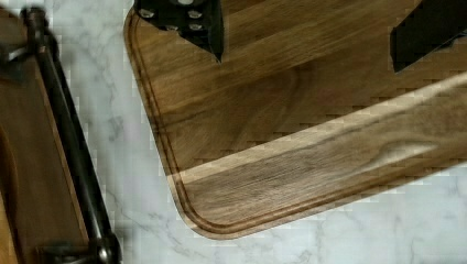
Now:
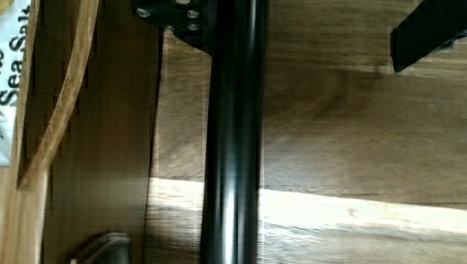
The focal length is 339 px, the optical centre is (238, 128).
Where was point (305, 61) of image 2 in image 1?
[277, 69]
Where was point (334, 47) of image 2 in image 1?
[288, 57]
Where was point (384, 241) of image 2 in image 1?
[349, 133]
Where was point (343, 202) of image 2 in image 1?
[323, 125]
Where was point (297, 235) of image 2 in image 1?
[310, 149]
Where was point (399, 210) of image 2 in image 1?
[350, 117]
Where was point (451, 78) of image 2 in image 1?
[346, 48]
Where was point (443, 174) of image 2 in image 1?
[362, 92]
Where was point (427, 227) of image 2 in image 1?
[366, 118]
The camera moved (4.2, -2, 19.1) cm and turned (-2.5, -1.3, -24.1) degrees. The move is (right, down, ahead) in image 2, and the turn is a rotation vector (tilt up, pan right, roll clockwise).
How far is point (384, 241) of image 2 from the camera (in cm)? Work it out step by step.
Match in image 1: (349, 133)
Lens distortion: small
Corrected for the turn = (349, 133) rotated by (2.5, 1.3, 24.1) degrees = (348, 165)
Shift in y = 165 - 241 = -76 px
Pixels from centre = 165 - 128 = 37 px
Depth = (focal length * move down - pixels from centre * move ahead) / shift = (339 * (-2) - 37 * 19.1) / (-76) = (-678 - 706.7) / (-76) = -1384.7 / (-76) = 18.2 cm
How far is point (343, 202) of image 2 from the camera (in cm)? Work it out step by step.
Match in image 1: (323, 125)
Lens distortion: small
Corrected for the turn = (323, 125) rotated by (2.5, 1.3, 24.1) degrees = (328, 147)
Shift in y = 147 - 202 = -55 px
Pixels from centre = 147 - 128 = 19 px
Depth = (focal length * move down - pixels from centre * move ahead) / shift = (339 * (-2) - 19 * 19.1) / (-55) = (-678 - 362.9) / (-55) = -1040.9 / (-55) = 18.9 cm
